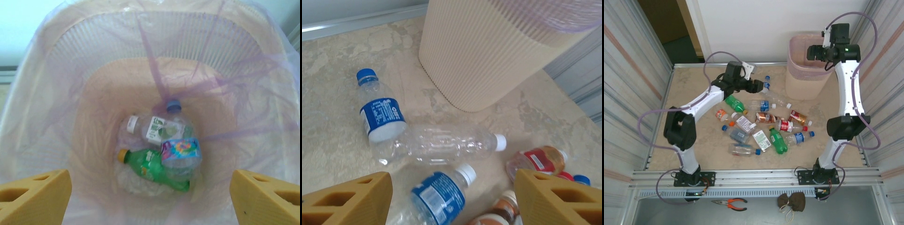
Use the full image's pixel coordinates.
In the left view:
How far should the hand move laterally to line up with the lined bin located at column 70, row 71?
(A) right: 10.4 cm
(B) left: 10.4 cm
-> B
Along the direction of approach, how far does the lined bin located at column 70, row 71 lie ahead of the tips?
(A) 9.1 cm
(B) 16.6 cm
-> B
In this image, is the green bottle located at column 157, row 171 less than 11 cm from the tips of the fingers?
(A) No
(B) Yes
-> A
